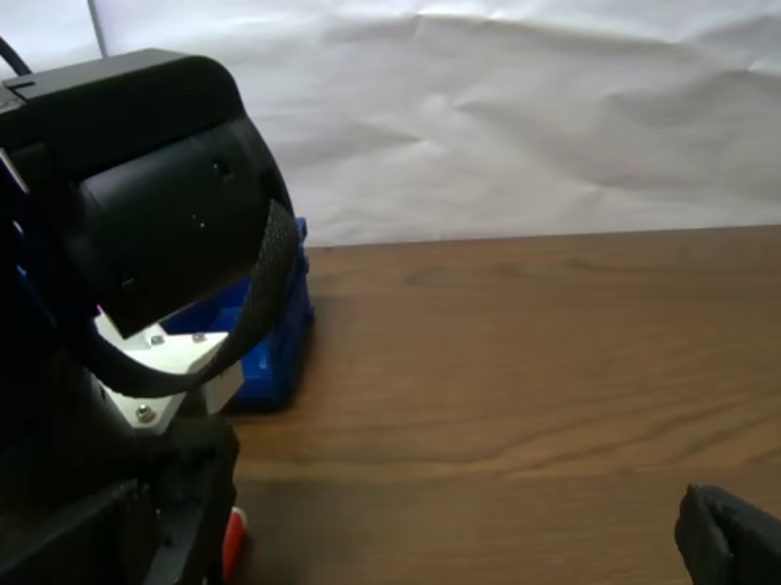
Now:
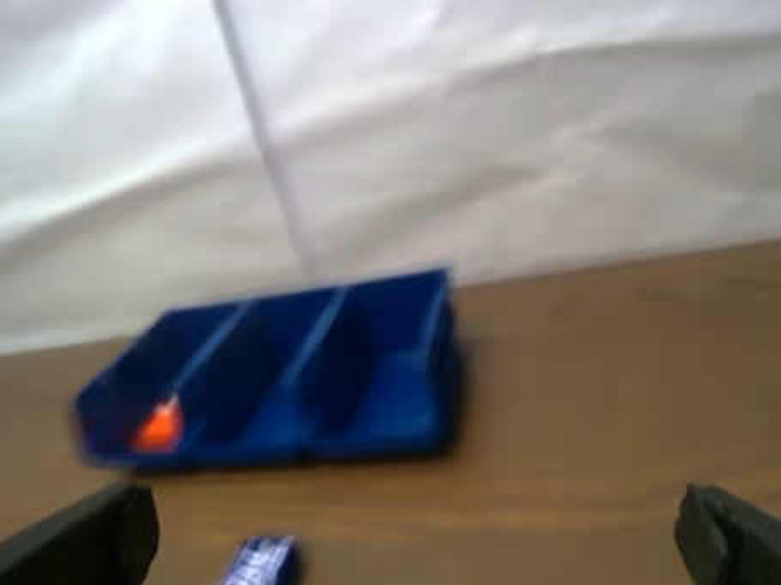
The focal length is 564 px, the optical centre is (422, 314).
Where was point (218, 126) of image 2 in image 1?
[56, 30]
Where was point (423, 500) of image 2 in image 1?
[254, 450]
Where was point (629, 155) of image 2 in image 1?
[495, 134]
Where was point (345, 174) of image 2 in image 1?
hidden
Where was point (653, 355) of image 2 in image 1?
[498, 324]
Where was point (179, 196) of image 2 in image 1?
out of view
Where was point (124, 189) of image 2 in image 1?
out of view
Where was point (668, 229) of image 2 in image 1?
[524, 212]
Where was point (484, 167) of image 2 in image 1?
[355, 125]
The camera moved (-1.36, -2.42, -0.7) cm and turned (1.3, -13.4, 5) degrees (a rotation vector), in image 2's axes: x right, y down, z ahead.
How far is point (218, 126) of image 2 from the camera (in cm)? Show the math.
Same point in image 1: (56, 30)
Lens distortion: small
Corrected for the turn = (56, 30) rotated by (-1.3, 13.4, -5) degrees = (205, 100)
Disparity in y = 100 − 126 = -26 px
Pixels from centre = 100 − 314 = -214 px
Depth = (focal length × move down − pixels from centre × move ahead) / disparity = (564 × (-2.42) − (-214) × (-0.7)) / (-26) = (-1364.88 − 149.8) / (-26) = -1514.68 / (-26) = 58.3 cm
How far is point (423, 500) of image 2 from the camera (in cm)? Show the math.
Same point in image 1: (254, 450)
Lens distortion: small
Corrected for the turn = (254, 450) rotated by (-1.3, 13.4, -5) degrees = (402, 466)
Disparity in y = 466 − 500 = -34 px
Pixels from centre = 466 − 314 = 152 px
Depth = (focal length × move down − pixels from centre × move ahead) / disparity = (564 × (-2.42) − 152 × (-0.7)) / (-34) = (-1364.88 − (-106.4)) / (-34) = -1258.48 / (-34) = 37.0 cm
